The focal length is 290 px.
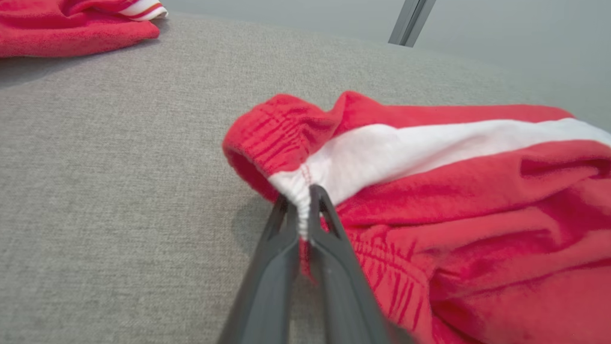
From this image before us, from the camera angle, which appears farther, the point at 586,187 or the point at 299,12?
the point at 299,12

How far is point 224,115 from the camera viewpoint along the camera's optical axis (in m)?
0.190

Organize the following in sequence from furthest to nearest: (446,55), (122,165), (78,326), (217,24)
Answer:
(446,55) → (217,24) → (122,165) → (78,326)

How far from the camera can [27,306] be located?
106 millimetres

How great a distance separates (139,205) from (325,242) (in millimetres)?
105

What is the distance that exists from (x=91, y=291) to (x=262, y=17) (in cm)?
59.2

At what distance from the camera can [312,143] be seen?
0.105 m

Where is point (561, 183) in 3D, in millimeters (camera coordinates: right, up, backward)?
(101, -5, -112)

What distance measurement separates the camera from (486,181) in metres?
0.110

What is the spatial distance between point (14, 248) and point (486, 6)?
79.7cm

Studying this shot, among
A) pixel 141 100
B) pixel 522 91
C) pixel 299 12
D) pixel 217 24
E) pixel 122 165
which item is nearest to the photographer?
pixel 122 165

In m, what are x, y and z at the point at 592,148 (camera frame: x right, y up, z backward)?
(0.117, 0.010, -0.114)

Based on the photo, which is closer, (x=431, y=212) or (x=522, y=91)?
(x=431, y=212)

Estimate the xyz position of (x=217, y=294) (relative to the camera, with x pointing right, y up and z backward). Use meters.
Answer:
(-0.036, -0.050, -0.121)

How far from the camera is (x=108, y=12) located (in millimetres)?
226

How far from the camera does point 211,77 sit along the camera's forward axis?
8.59 inches

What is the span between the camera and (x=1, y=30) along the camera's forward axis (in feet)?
0.542

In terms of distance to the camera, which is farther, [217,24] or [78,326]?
[217,24]

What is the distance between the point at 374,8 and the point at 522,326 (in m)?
0.628

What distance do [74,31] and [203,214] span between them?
6.51 inches

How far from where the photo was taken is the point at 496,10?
24.04 inches

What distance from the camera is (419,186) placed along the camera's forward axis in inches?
4.42

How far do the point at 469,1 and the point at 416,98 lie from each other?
0.515m
